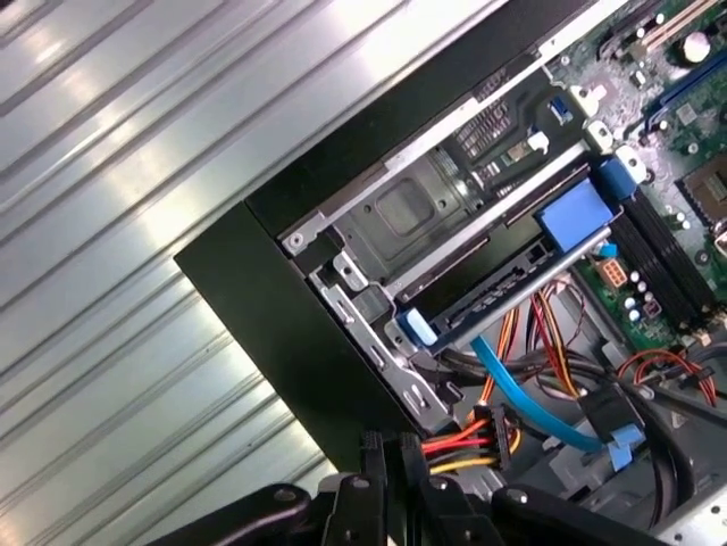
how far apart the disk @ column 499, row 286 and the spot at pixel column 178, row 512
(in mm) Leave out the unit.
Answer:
317
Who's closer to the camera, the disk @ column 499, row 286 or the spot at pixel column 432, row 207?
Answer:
disk @ column 499, row 286
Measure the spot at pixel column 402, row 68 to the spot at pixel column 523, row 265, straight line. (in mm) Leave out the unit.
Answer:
221
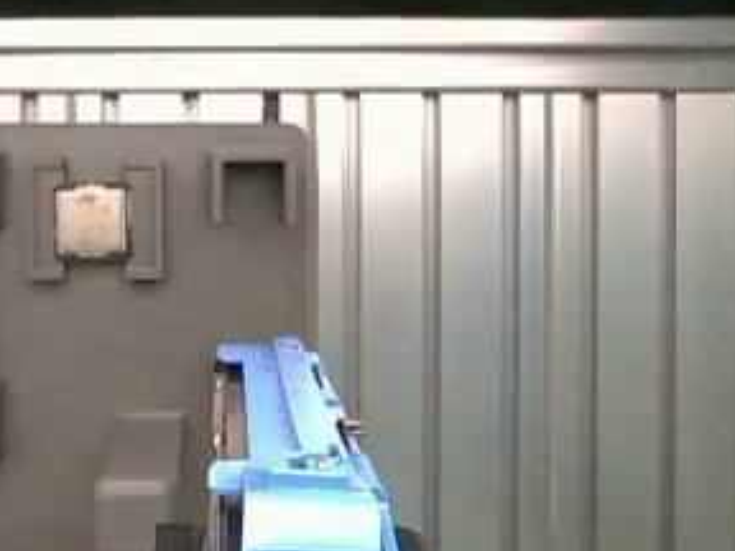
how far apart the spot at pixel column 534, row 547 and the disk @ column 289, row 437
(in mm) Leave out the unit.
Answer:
393
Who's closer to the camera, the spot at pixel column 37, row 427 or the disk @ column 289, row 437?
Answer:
disk @ column 289, row 437
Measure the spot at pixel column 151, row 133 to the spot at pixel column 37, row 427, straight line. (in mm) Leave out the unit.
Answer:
155
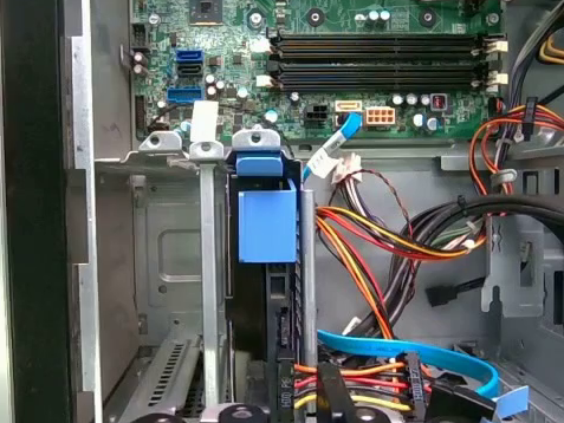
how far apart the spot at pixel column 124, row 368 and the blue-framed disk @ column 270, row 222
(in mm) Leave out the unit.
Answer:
154
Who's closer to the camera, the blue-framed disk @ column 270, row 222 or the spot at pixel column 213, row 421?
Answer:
spot at pixel column 213, row 421
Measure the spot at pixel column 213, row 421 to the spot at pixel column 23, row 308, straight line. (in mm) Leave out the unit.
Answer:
82
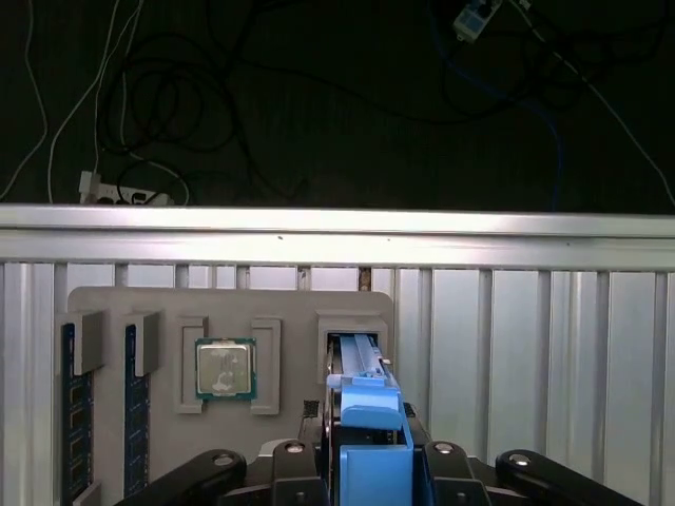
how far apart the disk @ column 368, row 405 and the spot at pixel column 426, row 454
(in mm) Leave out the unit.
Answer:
23
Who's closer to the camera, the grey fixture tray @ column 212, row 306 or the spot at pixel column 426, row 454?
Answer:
spot at pixel column 426, row 454
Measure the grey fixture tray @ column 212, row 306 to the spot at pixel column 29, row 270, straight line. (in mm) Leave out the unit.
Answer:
125
